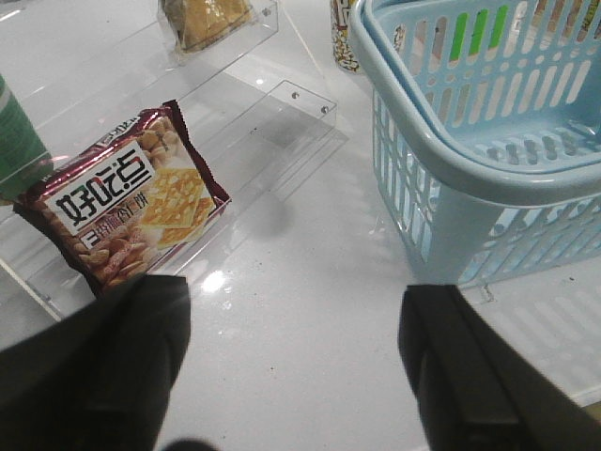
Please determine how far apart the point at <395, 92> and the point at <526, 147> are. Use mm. 279
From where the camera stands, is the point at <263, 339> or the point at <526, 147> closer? point at <263, 339>
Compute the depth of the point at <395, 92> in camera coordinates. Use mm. 292
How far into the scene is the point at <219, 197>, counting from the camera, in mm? 450
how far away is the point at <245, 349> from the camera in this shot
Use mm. 381
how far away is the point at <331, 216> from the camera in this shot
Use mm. 464
